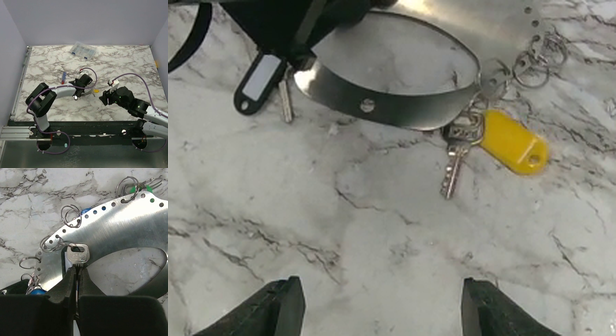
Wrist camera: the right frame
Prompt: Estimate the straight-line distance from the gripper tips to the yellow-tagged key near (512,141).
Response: Looks like 174 mm.

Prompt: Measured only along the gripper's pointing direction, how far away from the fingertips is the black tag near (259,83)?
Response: 195 mm from the fingertips.

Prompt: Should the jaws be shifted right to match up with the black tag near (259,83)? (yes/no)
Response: No

